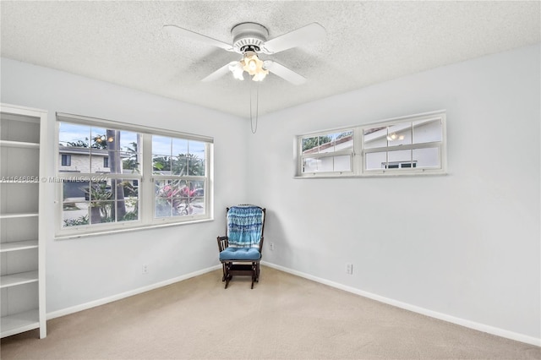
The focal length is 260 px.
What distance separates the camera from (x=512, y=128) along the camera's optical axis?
7.18 feet

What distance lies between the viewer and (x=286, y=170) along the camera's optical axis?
12.8ft

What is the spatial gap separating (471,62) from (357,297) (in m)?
2.68

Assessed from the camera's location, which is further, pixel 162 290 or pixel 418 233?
pixel 162 290

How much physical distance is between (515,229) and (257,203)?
10.3 ft

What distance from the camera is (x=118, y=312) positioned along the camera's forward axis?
2660 mm

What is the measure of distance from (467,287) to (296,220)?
2051 millimetres

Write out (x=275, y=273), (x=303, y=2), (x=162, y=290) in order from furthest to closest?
(x=275, y=273) → (x=162, y=290) → (x=303, y=2)

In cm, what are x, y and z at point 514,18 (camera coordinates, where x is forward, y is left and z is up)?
(177, -169, 112)

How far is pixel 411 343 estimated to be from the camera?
2.14 metres

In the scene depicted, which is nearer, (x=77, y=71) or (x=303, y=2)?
(x=303, y=2)

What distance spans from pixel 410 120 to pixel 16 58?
12.8ft

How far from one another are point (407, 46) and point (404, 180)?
4.35 feet

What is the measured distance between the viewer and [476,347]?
2.08m

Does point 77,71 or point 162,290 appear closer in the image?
point 77,71

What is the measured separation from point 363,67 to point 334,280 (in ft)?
8.35

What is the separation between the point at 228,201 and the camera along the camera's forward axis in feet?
13.8

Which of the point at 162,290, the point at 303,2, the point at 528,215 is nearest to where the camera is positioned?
the point at 303,2

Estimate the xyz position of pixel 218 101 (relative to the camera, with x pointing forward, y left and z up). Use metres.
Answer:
(3.60, 0.73, 1.10)

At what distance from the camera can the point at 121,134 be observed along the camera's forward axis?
3109 millimetres

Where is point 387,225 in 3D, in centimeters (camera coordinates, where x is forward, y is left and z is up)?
(288, -132, -51)

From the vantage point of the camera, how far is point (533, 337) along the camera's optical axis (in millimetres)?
2111

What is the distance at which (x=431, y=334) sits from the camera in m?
2.27
